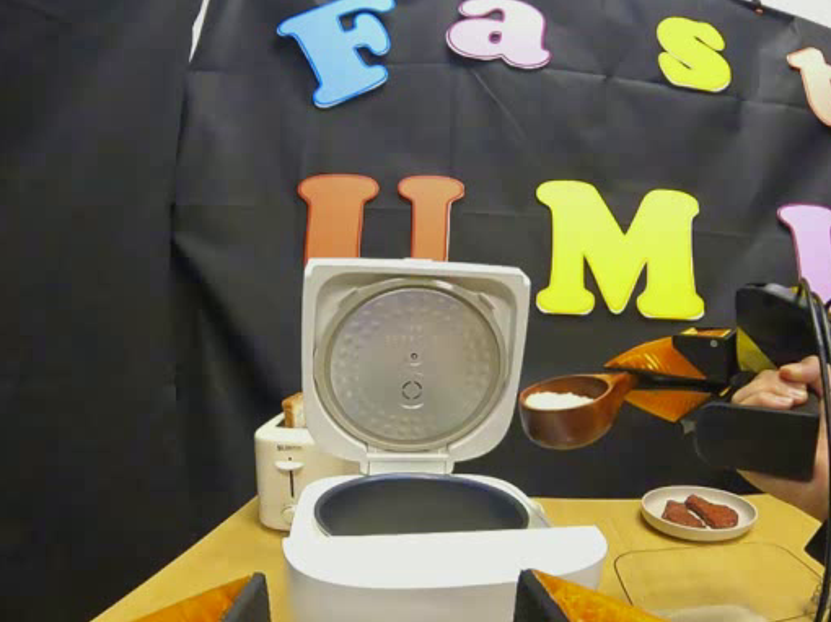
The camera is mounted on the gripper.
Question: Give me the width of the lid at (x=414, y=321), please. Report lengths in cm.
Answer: 21.7 cm

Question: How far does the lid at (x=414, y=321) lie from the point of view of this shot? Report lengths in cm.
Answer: 49.9 cm

